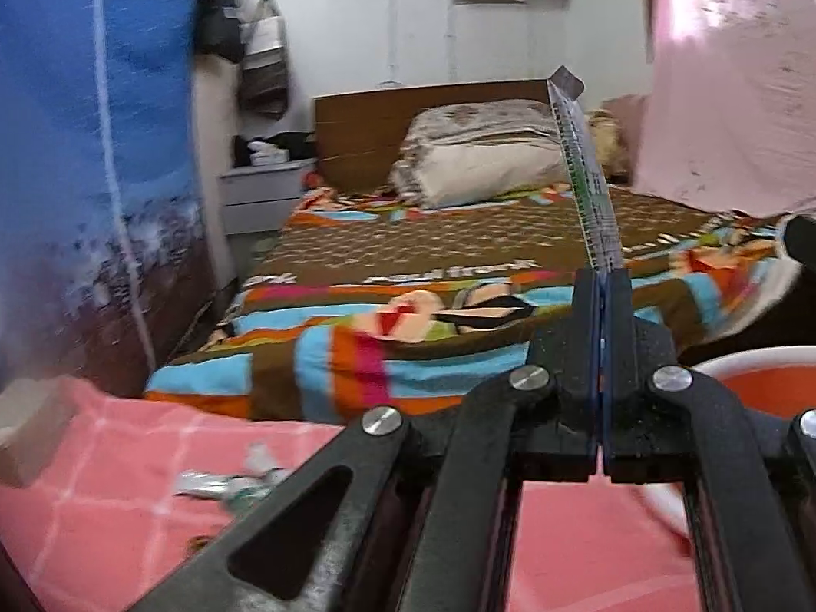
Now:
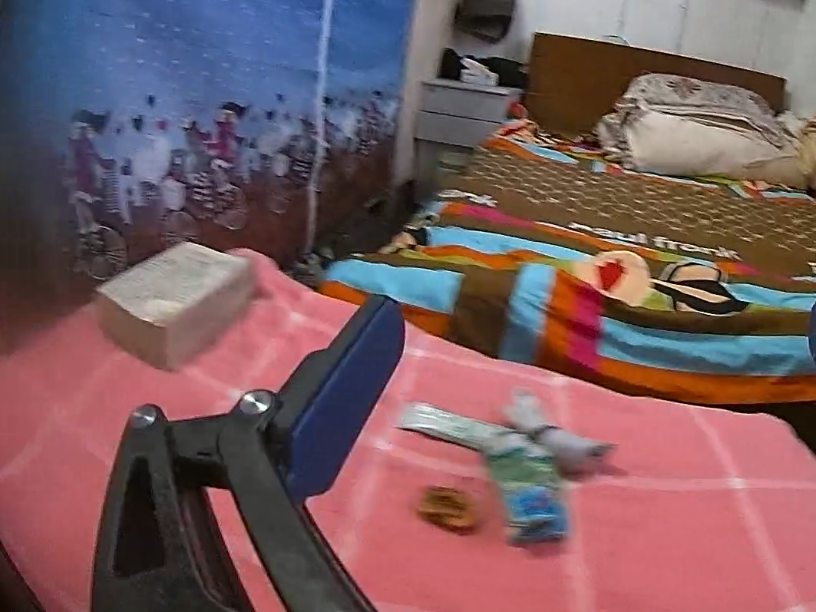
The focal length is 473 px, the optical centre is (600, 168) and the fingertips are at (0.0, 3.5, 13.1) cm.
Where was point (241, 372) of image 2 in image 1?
[69, 476]
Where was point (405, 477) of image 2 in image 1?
[179, 533]
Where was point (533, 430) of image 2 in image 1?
[264, 474]
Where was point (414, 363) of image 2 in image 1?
[186, 439]
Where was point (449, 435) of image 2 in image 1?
[208, 492]
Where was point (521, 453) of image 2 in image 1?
[246, 494]
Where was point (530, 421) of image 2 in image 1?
[262, 467]
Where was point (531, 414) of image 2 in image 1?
[262, 460]
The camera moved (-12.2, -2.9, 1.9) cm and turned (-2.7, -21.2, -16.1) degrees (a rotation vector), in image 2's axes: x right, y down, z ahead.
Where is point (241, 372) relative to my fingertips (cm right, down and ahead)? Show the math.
Match in image 1: (69, 476)
Lens distortion: too large to triangulate
Estimated depth: about 21.8 cm
Right of the camera: about -23.3 cm
Down from the camera: about 13.2 cm
Offset = (right, down, depth) - fingertips = (-23.3, 13.2, 21.8) - (0.0, 3.5, 13.1) = (-23.3, 9.7, 8.7) cm
Between the fingers? no
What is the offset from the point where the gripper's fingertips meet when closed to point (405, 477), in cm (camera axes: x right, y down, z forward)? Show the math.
Match in image 1: (179, 533)
Lens distortion: too large to triangulate
Estimated depth: about 19.3 cm
Right of the camera: about -10.2 cm
Down from the camera: about 16.2 cm
Offset = (right, down, depth) - fingertips = (-10.2, 16.2, 19.3) - (0.0, 3.5, 13.1) = (-10.2, 12.7, 6.2) cm
Between the fingers? no
